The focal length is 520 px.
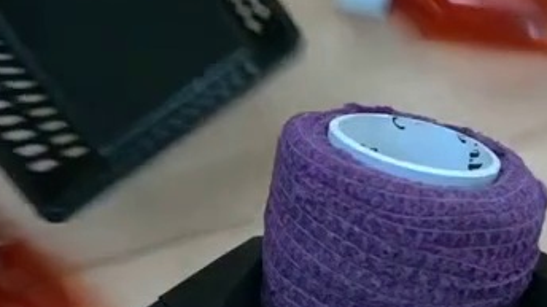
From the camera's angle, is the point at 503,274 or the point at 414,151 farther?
the point at 414,151

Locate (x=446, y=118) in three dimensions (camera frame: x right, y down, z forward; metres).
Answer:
(0.085, -0.017, 0.245)

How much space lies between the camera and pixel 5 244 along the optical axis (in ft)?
0.80

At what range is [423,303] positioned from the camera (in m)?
0.07

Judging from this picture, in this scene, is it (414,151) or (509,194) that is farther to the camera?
(414,151)

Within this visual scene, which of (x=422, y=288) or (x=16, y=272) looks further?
(x=16, y=272)

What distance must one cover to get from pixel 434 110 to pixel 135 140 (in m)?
0.14

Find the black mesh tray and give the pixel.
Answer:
(61, 32)

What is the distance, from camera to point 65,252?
0.25 meters

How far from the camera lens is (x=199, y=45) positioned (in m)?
0.24

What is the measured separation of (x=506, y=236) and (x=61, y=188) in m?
0.17

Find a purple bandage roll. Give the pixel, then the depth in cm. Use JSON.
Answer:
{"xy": [398, 277], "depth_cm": 7.4}

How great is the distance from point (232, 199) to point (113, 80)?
0.247ft

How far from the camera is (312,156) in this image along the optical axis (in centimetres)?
8.0

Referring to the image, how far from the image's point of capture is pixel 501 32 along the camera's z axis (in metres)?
0.21

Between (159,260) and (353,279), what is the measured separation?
190 millimetres

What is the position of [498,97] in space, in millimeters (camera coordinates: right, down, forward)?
(112, -28, 244)

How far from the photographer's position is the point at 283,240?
0.08 m

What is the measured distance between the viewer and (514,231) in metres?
0.07
